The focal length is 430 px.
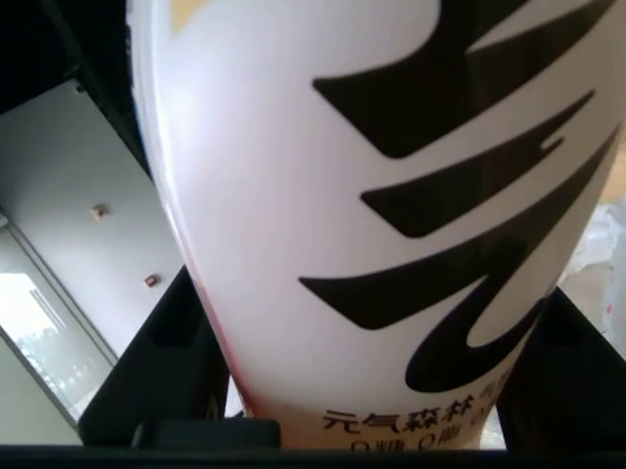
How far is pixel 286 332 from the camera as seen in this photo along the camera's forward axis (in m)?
0.064

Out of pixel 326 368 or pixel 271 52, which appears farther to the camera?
pixel 326 368

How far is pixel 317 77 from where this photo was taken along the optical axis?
0.147ft

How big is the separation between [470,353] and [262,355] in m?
0.033

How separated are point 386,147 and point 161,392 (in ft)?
0.179

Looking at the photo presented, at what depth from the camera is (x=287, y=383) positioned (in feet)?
0.233

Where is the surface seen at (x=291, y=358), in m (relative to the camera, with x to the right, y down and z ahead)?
(-0.003, 0.020, 0.067)

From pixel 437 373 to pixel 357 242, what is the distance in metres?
0.030

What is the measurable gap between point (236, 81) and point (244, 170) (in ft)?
0.033

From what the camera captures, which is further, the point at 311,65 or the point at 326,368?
the point at 326,368

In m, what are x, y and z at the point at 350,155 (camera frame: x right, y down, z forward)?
(0.004, -0.009, 0.048)

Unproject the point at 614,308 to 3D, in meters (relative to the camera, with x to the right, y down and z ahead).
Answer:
(0.237, 0.058, 0.325)

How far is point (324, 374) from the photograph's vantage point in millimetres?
67

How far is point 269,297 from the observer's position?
61 mm

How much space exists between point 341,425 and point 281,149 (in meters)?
0.053

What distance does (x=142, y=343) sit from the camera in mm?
80

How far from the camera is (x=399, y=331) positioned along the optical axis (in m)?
0.061

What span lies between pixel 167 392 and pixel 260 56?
0.056 metres

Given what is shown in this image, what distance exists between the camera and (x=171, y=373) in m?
0.075

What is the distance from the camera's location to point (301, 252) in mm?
55
